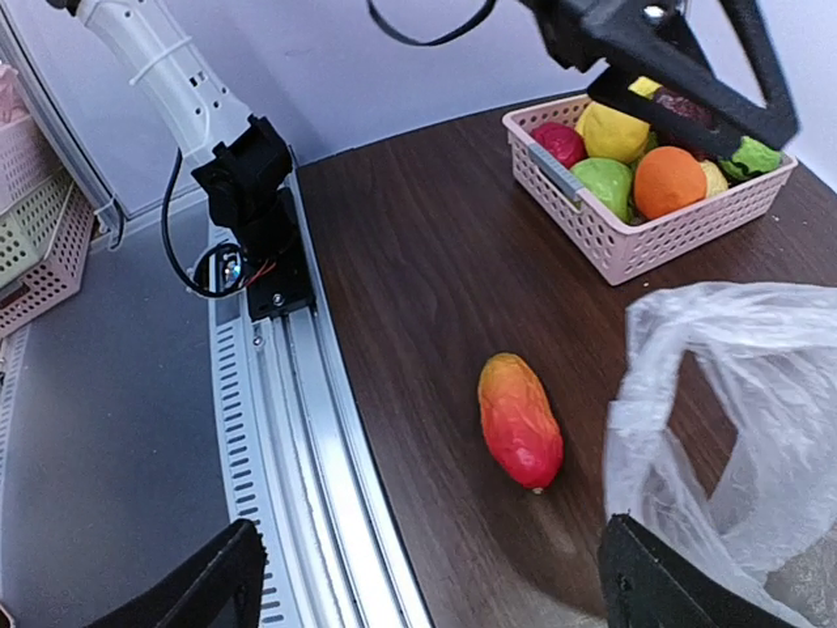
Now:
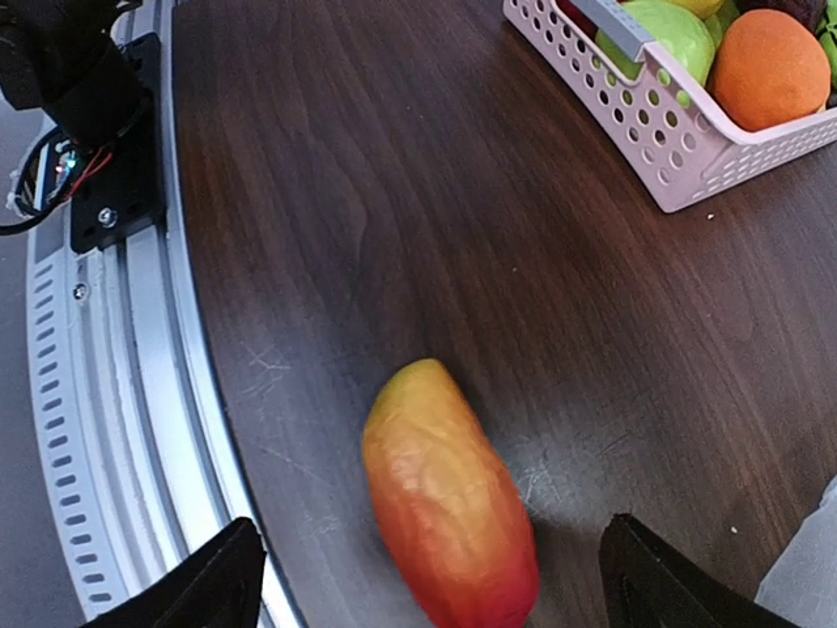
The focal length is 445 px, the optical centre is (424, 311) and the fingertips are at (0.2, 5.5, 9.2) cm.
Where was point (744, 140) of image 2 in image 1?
[630, 231]
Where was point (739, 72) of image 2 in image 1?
[643, 191]
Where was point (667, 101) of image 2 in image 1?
[596, 219]
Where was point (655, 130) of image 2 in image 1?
[596, 237]
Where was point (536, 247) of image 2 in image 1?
[533, 312]
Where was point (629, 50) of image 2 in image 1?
[571, 195]
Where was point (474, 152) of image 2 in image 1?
[496, 263]
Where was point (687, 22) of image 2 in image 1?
[612, 169]
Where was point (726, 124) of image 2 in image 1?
[619, 226]
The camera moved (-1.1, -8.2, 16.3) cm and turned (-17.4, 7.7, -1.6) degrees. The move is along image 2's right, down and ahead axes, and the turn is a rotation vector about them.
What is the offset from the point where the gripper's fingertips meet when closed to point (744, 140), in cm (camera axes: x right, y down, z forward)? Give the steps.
In image 1: (630, 231)
Lens distortion: too large to triangulate
Depth ≈ 14.2 cm
Right of the camera ≈ 13.3 cm
Down from the camera ≈ -7.1 cm
From the fingertips = (right, down, depth) - fingertips = (13.3, -7.1, 14.2) - (0.2, 5.5, 9.2) = (13.1, -12.6, 5.0) cm
Would the fingertips close on that exact spot? no
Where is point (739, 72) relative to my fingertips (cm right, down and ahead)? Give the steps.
In image 1: (643, 191)
Lens distortion: too large to triangulate
Depth ≈ 16.7 cm
Right of the camera ≈ 16.4 cm
Down from the camera ≈ -12.4 cm
From the fingertips = (right, down, depth) - fingertips = (16.4, -12.4, 16.7) - (0.2, 5.5, 9.2) = (16.2, -17.9, 7.5) cm
Would the fingertips close on that exact spot? no
